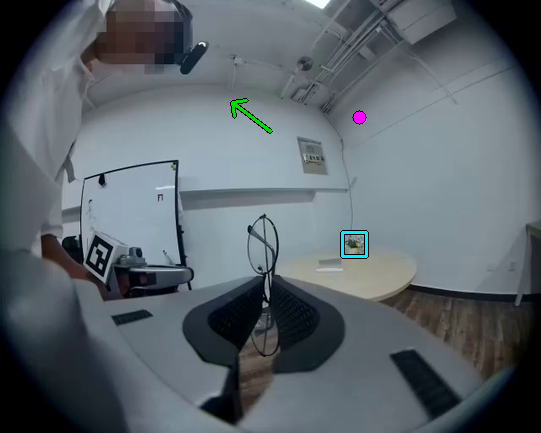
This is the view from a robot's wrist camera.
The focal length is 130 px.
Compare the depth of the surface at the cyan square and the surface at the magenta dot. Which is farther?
The surface at the magenta dot
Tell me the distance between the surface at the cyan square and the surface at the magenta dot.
2.06 m
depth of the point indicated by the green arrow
1.37 m
